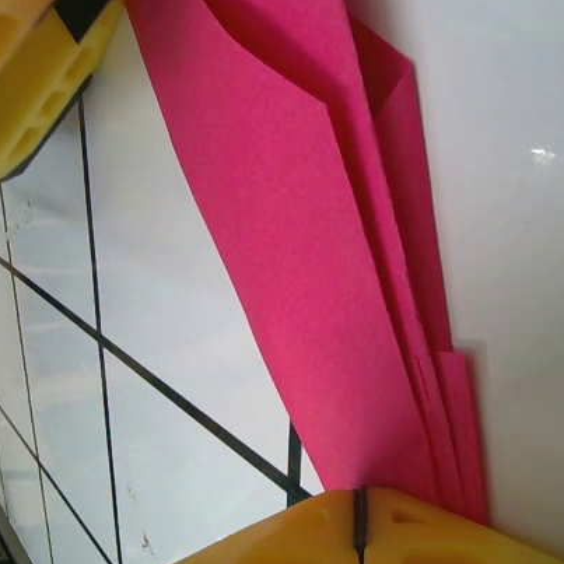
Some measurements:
* **jaw alignment to the paper plane at pixel (311, 228):** Left by 9 mm and up by 45 mm
* **the paper plane at pixel (311, 228) approach depth from the jaw tips:** 17 mm
